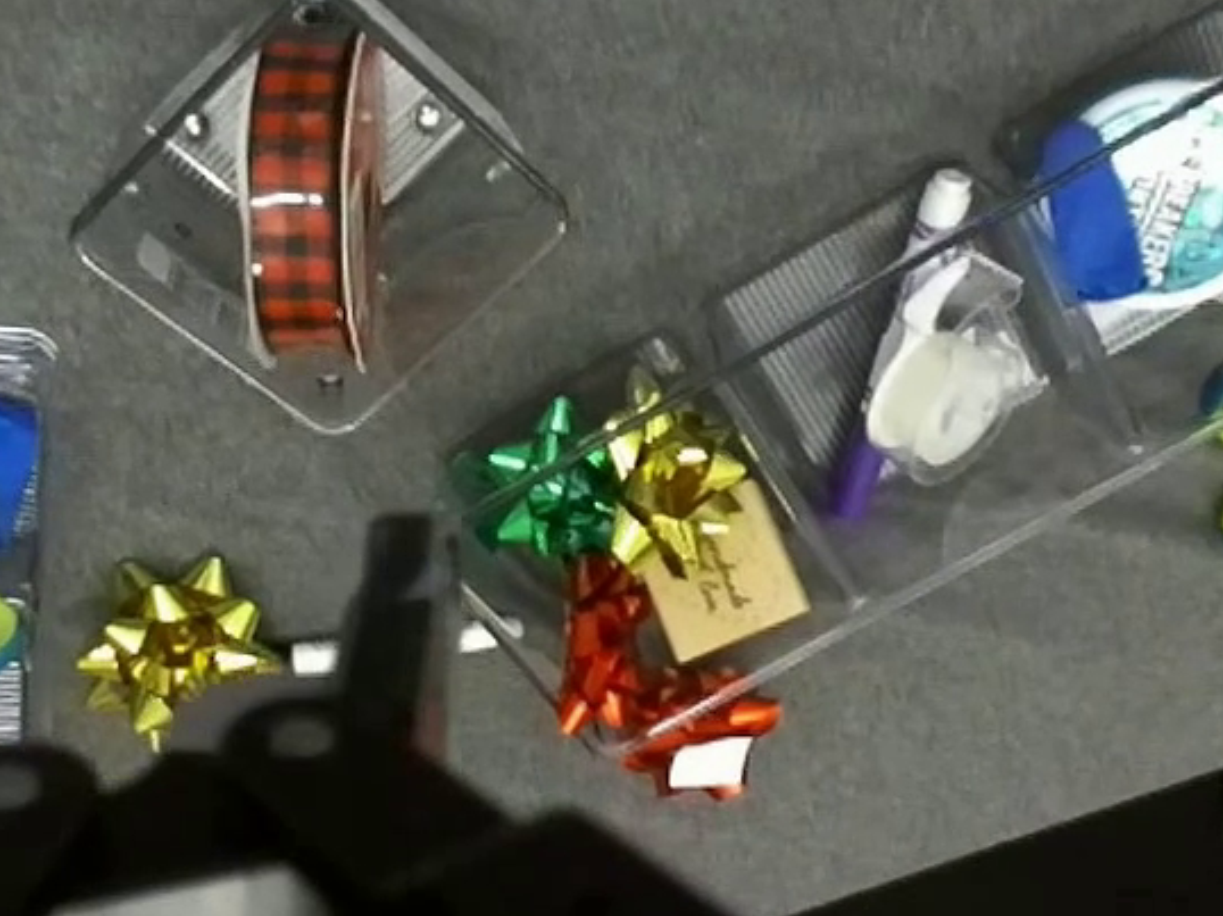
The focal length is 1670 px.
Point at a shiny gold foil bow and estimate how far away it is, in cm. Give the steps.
Location: (178, 646)
Endpoints: (91, 688), (233, 594)
Size in the image = √((233 - 91)² + (688 - 594)²) = 170 px
Real size ≈ 6.4 cm
Distance = focal length × real size / size in the image = 1670 × 6.4 / 170 = 62.9 cm
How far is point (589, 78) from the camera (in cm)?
52.3
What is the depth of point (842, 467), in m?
0.617
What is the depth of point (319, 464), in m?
0.589
